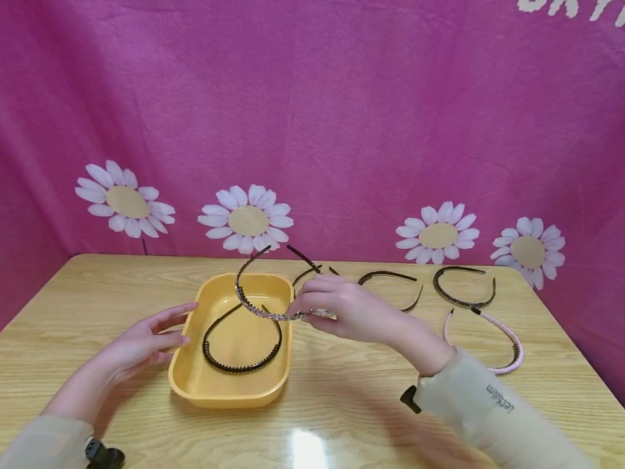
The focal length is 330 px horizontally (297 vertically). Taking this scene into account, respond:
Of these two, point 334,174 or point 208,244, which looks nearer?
point 334,174

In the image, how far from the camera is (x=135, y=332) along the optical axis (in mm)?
451

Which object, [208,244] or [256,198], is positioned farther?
[208,244]

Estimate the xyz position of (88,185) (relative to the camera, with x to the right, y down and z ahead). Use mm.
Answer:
(-406, -98, 604)

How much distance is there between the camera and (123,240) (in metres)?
0.693

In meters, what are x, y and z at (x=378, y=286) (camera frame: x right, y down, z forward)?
(0.135, 0.117, 0.665)

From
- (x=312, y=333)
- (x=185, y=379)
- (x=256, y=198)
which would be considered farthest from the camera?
(x=256, y=198)

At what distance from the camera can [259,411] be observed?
1.532 ft

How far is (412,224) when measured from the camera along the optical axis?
0.667 metres

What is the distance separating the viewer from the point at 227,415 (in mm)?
461

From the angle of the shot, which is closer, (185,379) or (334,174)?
(185,379)

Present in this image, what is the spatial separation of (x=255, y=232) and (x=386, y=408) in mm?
422

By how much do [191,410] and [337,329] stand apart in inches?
10.47

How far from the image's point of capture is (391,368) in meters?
0.522

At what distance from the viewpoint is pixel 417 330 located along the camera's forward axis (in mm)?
358

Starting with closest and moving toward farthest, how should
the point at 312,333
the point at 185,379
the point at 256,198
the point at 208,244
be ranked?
the point at 185,379
the point at 312,333
the point at 256,198
the point at 208,244

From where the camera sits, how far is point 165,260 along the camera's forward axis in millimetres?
713

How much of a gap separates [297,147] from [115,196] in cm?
35.5

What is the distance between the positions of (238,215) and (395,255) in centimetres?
35.5

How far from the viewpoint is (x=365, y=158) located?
1.888 ft

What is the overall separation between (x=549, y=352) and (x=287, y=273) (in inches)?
20.10

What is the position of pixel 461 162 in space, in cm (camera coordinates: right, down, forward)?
(28.0, -15.0, 60.3)

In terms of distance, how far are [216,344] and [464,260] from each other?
0.554 meters
